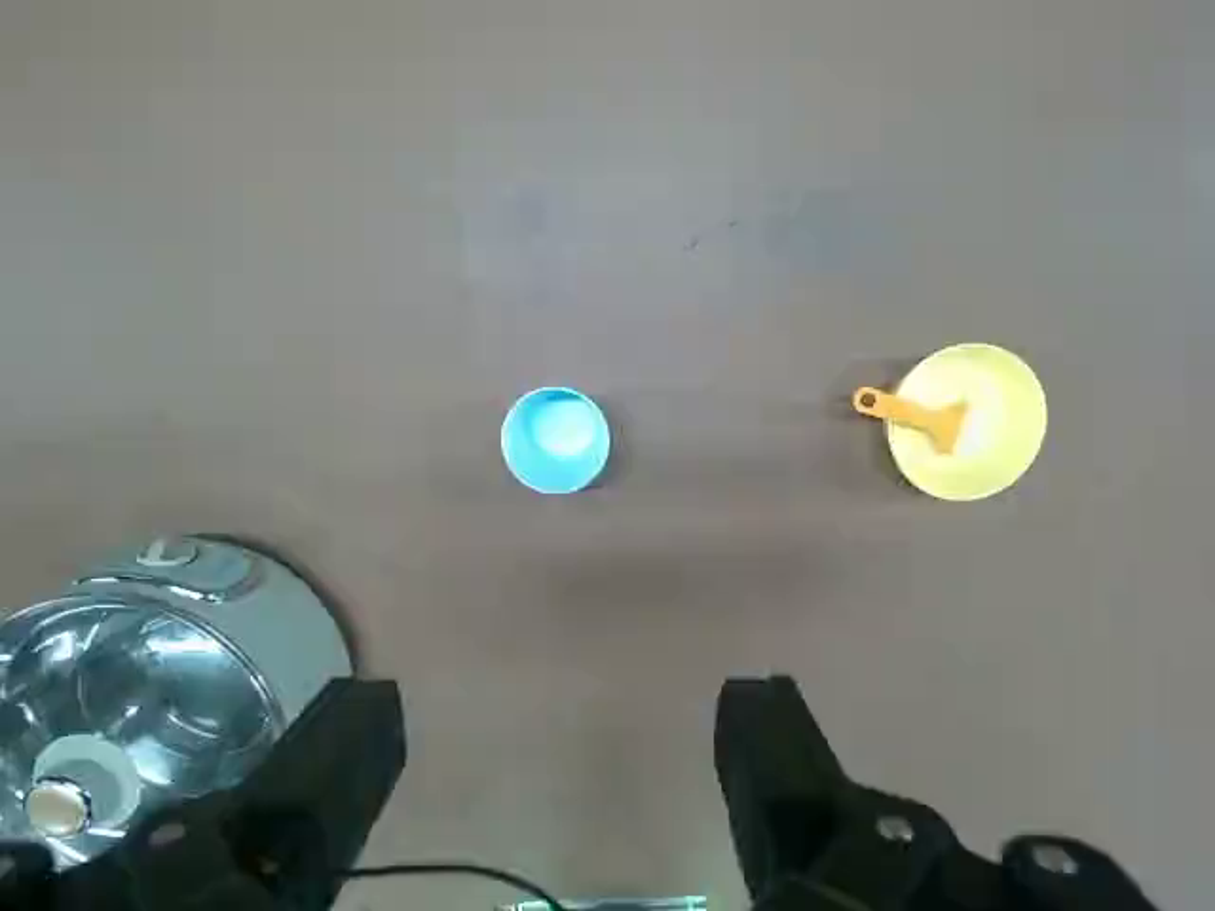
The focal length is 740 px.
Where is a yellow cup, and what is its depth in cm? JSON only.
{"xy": [1001, 435], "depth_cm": 57.6}
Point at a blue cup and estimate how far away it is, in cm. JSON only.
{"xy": [555, 431], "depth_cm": 59.2}
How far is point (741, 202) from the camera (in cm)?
56.3
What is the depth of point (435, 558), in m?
0.623
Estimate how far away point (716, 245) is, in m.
0.569
